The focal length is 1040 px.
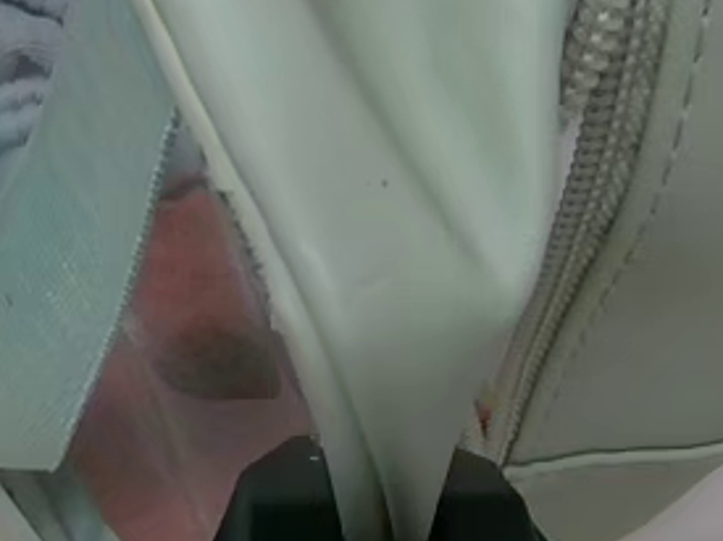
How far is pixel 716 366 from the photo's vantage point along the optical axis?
0.121m

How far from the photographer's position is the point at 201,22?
0.081 meters

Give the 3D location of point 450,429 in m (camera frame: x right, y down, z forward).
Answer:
(0.006, 0.011, 0.075)

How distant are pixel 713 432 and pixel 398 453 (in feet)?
0.242

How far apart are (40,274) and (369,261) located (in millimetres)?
59

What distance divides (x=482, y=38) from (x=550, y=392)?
0.042 metres

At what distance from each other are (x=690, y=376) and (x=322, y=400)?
0.062 meters

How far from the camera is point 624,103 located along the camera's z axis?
0.091 metres

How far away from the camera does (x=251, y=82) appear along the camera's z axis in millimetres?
79

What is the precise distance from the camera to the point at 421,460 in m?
0.073

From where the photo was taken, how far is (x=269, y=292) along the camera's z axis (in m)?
0.075

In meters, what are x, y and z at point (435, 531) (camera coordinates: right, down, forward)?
(0.005, 0.019, 0.073)

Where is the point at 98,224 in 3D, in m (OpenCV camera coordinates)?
(-0.030, -0.005, 0.118)

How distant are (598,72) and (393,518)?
0.041 meters

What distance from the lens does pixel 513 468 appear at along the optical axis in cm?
11.9

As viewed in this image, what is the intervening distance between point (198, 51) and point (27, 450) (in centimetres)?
6.6

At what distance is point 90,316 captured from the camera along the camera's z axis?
4.76 inches

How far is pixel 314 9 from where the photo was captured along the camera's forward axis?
0.086m
